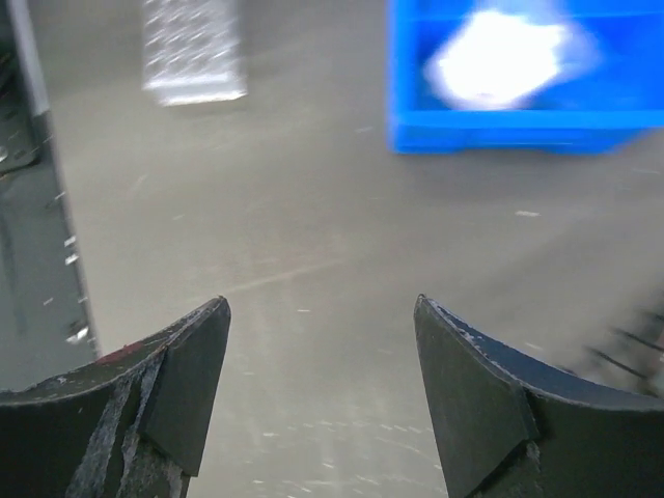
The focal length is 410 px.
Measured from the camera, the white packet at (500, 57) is 29 cm away.
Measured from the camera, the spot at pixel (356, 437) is 35 cm away.
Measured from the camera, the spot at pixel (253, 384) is 36 cm away.
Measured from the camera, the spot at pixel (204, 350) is 12 cm away.
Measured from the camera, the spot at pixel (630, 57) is 32 cm away.
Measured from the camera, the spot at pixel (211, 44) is 34 cm away.
